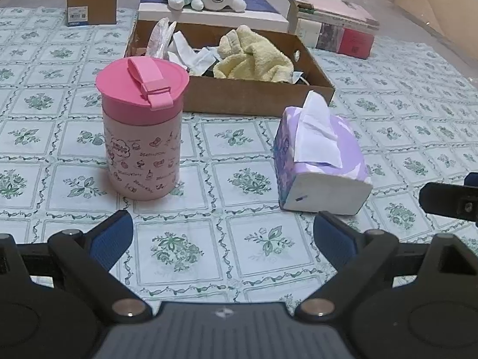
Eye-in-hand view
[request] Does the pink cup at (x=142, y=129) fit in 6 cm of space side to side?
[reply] no
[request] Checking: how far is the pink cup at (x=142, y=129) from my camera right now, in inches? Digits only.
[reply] 11.5
